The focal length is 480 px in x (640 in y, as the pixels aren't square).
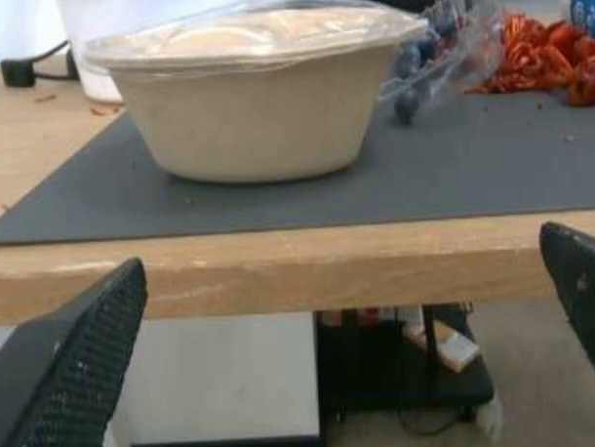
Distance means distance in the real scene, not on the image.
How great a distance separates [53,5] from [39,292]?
73.2 cm

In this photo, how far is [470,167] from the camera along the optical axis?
11.34 inches

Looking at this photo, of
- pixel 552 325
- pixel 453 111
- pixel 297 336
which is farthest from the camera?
pixel 552 325

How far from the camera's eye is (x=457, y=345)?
125.6cm

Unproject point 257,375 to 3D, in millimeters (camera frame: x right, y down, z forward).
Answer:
(-90, 260, 1086)

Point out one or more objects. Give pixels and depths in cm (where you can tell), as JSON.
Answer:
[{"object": "round lidded dish", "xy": [261, 104], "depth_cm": 25.0}, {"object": "clear bag", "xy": [448, 45]}]

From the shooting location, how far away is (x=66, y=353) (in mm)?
83

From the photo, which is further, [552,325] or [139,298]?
[552,325]

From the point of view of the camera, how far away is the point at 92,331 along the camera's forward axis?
9.1 centimetres

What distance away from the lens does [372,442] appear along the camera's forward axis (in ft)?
3.803

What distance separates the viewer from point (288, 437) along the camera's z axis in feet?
3.708

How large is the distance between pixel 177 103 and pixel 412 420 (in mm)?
1096

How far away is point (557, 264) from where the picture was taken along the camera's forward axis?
11.2 cm

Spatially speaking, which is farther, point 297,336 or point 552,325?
point 552,325

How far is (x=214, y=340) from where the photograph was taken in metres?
1.062

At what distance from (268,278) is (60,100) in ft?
1.415

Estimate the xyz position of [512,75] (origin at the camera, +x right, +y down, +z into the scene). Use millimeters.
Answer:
(187, -96, 407)

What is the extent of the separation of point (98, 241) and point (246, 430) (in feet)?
3.124
